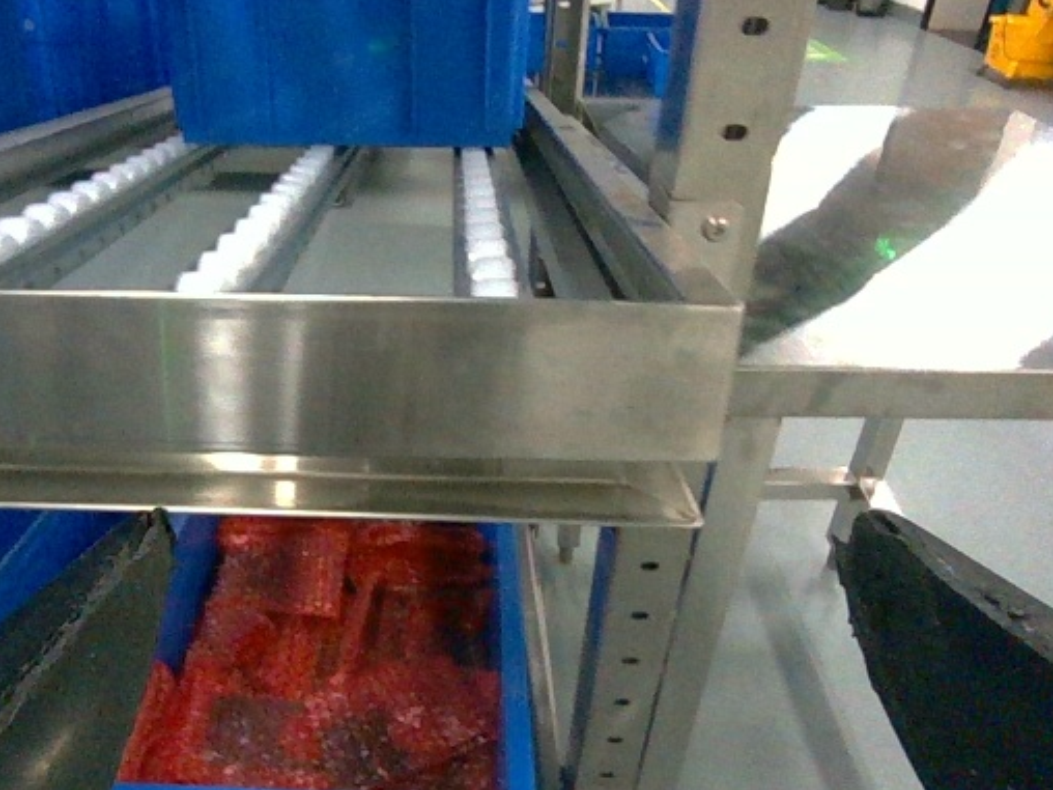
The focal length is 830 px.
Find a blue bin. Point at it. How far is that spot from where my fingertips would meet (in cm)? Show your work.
Where the fingertips would meet: pixel (496, 534), depth ≈ 10.1 cm
Blue bin: pixel (301, 46), depth ≈ 73.8 cm
Forward = object depth - fingertip depth = 73.8 - 10.1 = 63.7 cm
Right of the fingertips ≈ -11.7 cm
Down from the fingertips ≈ -28.9 cm
Total distance = √(forward² + right² + down²) = √(63.7² + (-11.7)² + (-28.9)²) = 70.9 cm
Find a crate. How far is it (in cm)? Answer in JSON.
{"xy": [187, 591], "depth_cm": 84.2}
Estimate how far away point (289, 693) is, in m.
0.734
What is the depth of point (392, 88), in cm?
75.0
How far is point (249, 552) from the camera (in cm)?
90.5
